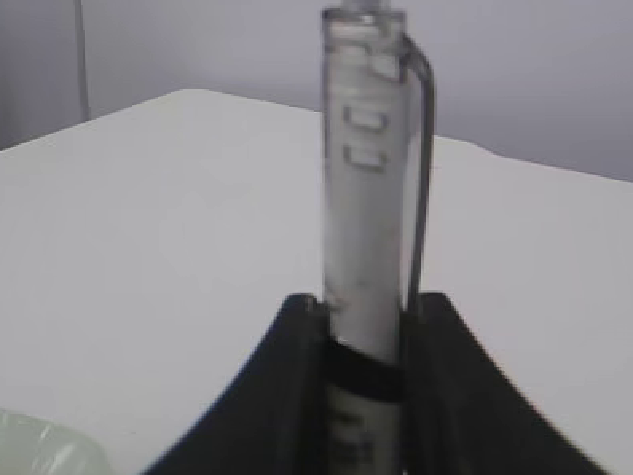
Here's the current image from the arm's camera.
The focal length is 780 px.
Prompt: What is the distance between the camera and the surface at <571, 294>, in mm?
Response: It's about 571 millimeters away.

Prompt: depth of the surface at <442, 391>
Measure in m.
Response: The depth is 0.090 meters.

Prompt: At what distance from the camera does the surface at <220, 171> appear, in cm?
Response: About 77.9 centimeters.

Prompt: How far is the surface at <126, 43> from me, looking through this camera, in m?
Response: Its depth is about 1.132 meters.

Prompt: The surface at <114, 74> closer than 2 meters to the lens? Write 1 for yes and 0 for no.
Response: 1

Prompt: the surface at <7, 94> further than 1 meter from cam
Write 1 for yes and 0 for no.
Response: 1

